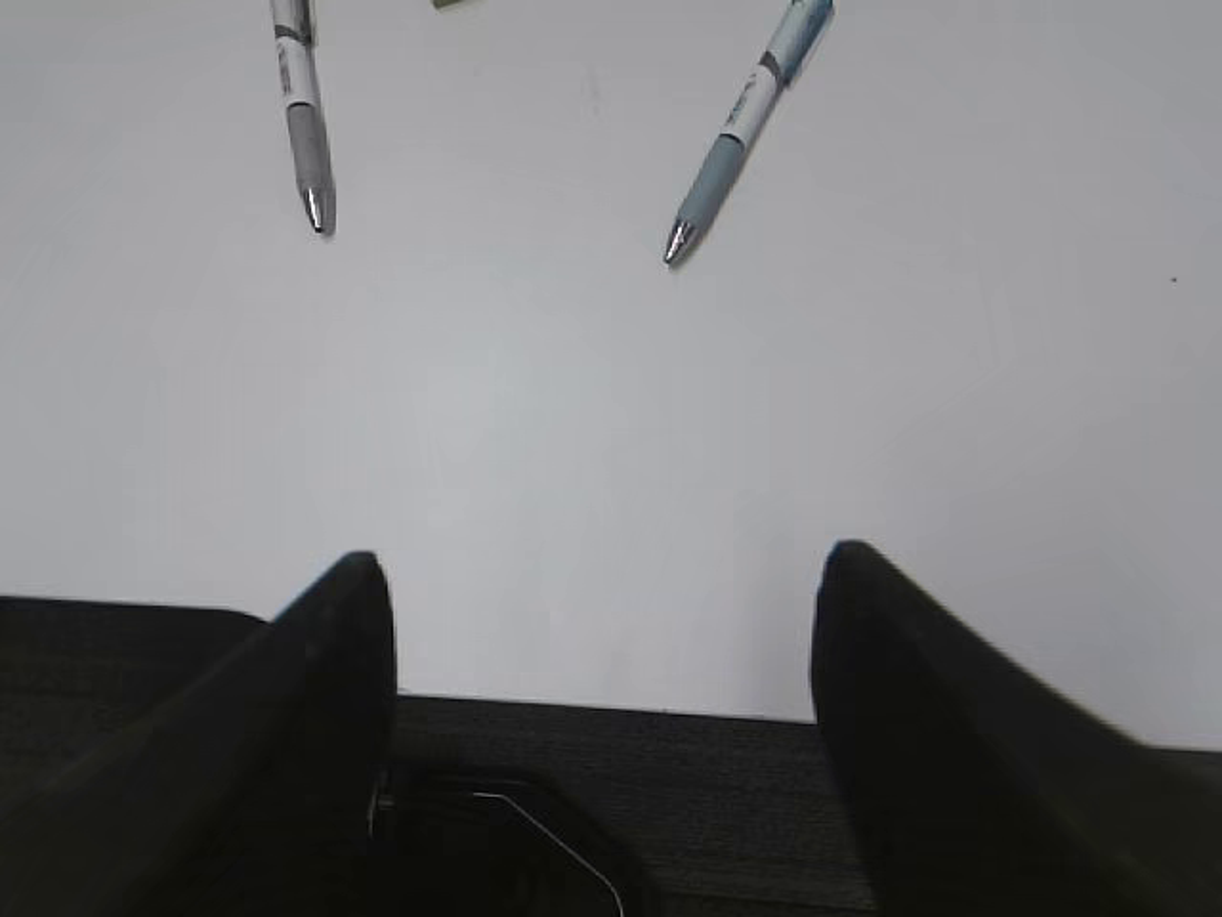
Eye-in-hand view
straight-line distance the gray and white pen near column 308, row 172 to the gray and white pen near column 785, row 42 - 18.9 cm
